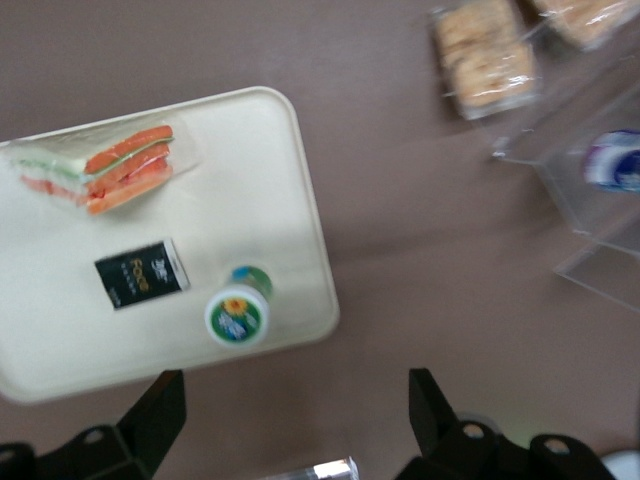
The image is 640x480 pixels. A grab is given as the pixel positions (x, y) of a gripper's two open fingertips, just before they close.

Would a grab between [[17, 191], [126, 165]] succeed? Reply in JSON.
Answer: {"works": false, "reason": "slips"}

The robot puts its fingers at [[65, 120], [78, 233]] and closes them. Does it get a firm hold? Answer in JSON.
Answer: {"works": true}

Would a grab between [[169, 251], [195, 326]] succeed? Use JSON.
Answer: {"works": false, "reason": "finger_hits_object"}

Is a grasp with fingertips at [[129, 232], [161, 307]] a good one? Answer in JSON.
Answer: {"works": true}

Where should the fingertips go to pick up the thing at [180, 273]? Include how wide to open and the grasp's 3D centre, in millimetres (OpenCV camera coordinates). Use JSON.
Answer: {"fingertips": [[133, 236], [160, 303]], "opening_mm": 76, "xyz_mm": [-184, 31, 398]}

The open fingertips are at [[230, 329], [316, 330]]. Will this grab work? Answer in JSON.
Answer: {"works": false, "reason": "finger_hits_object"}

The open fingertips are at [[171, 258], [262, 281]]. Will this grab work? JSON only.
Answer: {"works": false, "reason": "finger_hits_object"}

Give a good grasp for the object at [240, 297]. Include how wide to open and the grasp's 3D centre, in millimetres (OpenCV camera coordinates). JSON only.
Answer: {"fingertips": [[201, 291], [280, 319]], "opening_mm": 77, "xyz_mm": [-78, 61, 361]}

